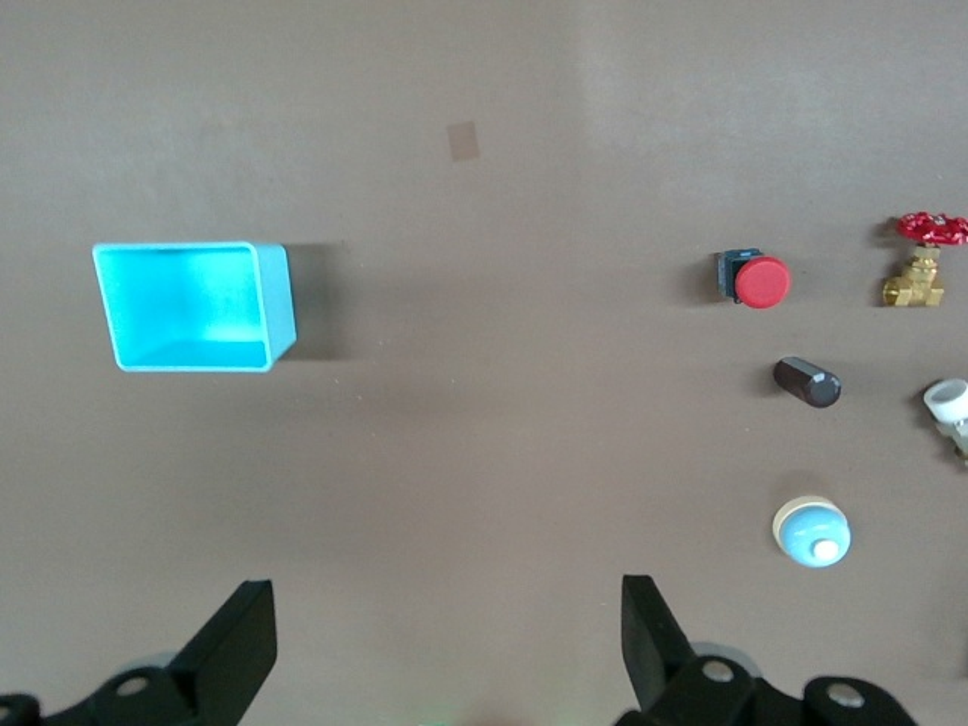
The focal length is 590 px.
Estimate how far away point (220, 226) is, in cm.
54.0
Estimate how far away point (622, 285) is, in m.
0.517
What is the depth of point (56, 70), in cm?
51.4
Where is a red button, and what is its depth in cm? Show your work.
Position in the image: (764, 276)
Opposite edges: (735, 282), (790, 282)
Span in pixels = 790 - 735 = 55 px
True span ~ 3.9 cm
Distance from the camera = focal length * true span / span in pixels = 590 * 3.9 / 55 = 41.8 cm
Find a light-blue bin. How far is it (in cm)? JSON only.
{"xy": [189, 306], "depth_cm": 56.6}
